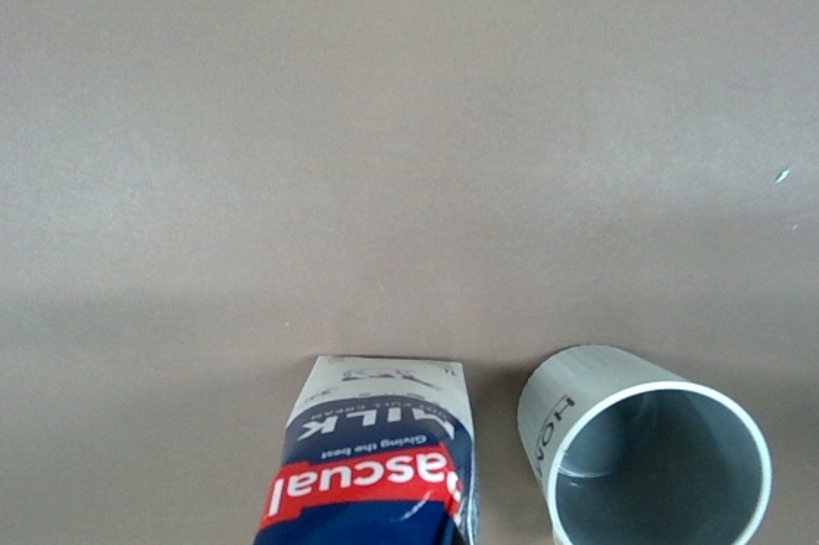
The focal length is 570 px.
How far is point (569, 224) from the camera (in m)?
0.284
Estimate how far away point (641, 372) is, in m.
0.220
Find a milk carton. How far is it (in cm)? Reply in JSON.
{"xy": [369, 481], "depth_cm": 13.6}
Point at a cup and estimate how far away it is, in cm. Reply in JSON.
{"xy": [643, 472], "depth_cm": 28.1}
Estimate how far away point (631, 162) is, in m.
0.277
